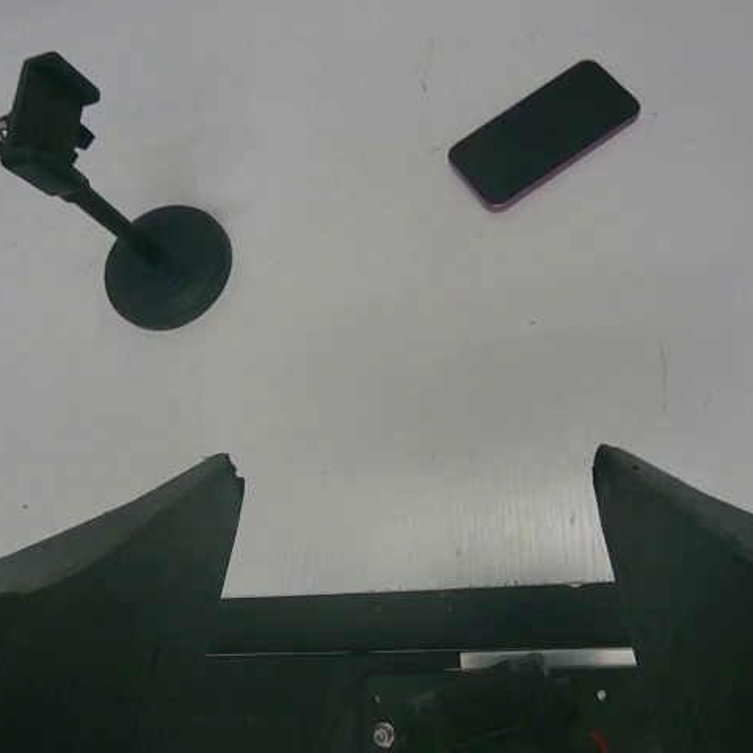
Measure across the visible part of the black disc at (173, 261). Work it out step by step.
Actual size ≈ 10.8 cm
Edge pixels: (124, 315), (212, 219)
Size in pixels = √((212 − 124)² + (315 − 219)²) = 130 px
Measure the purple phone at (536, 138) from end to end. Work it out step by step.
Actual size ≈ 14.4 cm
Edge pixels: (468, 184), (618, 84)
Size in pixels = √((618 − 468)² + (184 − 84)²) = 180 px
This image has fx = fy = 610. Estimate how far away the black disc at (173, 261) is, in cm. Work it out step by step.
Distance from the camera = focal length × actual size ÷ size in pixels = 610 × 10.8 ÷ 130 = 50.7 cm
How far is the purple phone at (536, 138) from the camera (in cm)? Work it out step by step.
Distance from the camera = focal length × actual size ÷ size in pixels = 610 × 14.4 ÷ 180 = 48.8 cm
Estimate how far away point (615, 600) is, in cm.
38.1
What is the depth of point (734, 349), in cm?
40.7
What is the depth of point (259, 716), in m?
0.400
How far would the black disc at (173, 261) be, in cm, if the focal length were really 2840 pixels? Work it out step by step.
Distance from the camera = focal length × actual size ÷ size in pixels = 2840 × 10.8 ÷ 130 = 235.9 cm
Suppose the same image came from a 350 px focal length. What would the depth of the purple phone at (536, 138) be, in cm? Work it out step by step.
Distance from the camera = focal length × actual size ÷ size in pixels = 350 × 14.4 ÷ 180 = 28.0 cm
